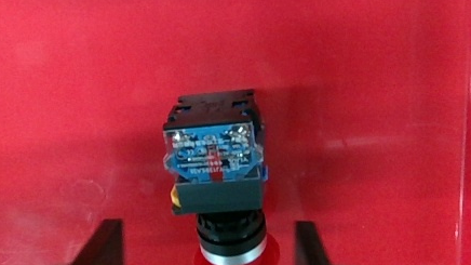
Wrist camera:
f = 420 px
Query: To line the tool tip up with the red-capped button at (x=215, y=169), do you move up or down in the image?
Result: Up.
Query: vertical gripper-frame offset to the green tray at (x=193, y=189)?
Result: I'd need a view that shows the green tray, and this one doesn't.
